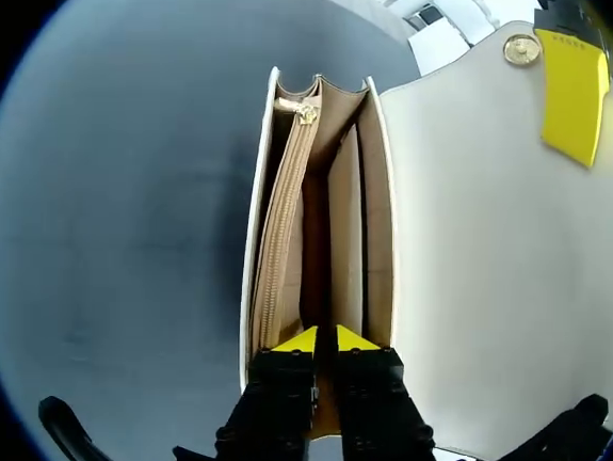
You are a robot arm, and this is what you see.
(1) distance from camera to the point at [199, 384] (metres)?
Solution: 0.152 m
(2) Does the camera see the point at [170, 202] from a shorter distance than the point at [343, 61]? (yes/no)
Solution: Yes
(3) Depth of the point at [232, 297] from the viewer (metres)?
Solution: 0.180 m
